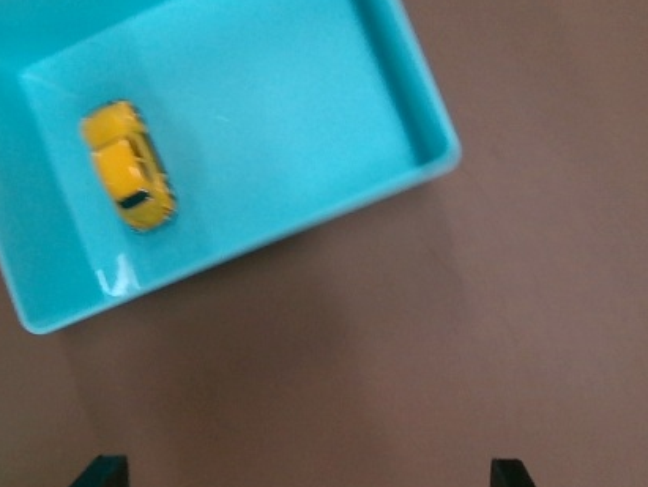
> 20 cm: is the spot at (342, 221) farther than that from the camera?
yep
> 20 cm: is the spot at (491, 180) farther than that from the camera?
yep
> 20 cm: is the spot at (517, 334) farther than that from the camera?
yep
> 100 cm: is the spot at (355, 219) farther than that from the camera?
nope
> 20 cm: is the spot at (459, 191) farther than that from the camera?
yep
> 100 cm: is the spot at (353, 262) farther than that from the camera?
nope
